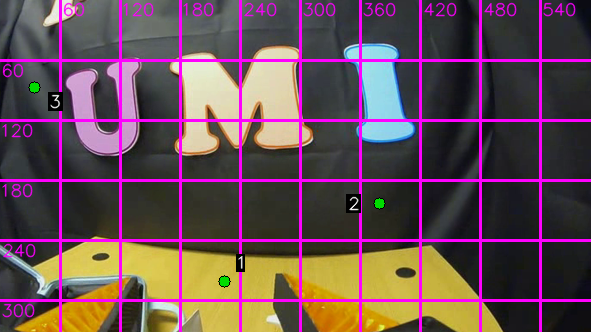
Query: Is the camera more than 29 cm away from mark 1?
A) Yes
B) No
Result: A)
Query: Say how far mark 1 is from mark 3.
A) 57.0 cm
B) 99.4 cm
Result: B)
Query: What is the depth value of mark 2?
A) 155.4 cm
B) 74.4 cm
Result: B)
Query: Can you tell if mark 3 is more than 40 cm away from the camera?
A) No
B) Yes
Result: B)
